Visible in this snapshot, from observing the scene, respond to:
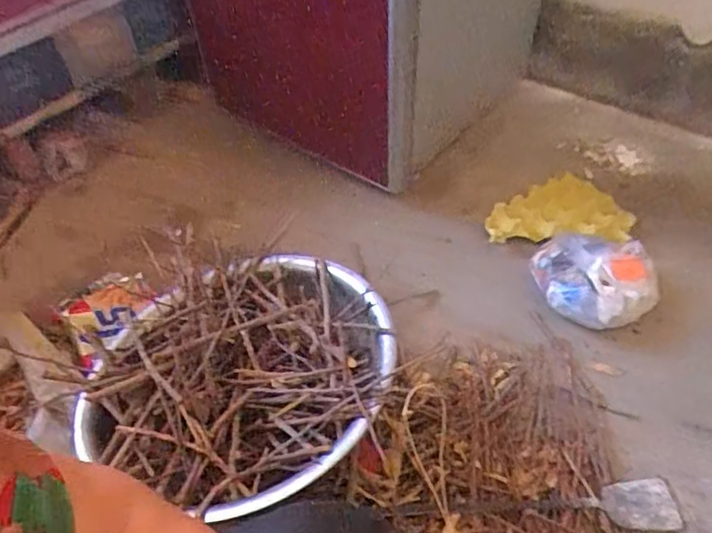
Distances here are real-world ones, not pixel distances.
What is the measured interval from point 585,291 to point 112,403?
2.314 feet

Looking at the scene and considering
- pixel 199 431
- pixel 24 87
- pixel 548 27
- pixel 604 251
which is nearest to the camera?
pixel 199 431

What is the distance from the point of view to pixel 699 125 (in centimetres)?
118.0

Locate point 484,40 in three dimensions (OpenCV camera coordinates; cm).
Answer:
(25.6, -45.1, 115.5)

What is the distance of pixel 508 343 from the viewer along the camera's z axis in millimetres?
929

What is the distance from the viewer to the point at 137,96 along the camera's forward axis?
1.190m

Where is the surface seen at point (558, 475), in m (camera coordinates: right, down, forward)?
(0.273, 0.282, 0.781)

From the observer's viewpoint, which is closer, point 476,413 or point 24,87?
point 476,413

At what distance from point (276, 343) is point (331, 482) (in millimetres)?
195

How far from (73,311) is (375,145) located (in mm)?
592

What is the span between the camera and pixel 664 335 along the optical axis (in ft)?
3.041

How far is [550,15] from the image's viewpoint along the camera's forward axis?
1.161 metres

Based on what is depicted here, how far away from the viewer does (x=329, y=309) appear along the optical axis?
843 millimetres

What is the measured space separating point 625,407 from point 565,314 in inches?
6.45

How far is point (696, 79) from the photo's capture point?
3.754 feet

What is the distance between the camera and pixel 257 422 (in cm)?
72.0

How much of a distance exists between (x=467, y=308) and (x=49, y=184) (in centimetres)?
90.4

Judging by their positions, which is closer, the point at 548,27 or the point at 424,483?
the point at 424,483

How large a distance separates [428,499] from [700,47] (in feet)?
3.248

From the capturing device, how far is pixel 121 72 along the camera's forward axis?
44.75 inches

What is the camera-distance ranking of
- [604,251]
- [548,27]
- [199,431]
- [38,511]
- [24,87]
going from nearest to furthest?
[38,511] < [199,431] < [604,251] < [24,87] < [548,27]

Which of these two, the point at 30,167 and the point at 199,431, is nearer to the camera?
the point at 199,431

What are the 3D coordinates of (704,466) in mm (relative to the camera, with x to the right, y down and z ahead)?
(474, 272, 787)
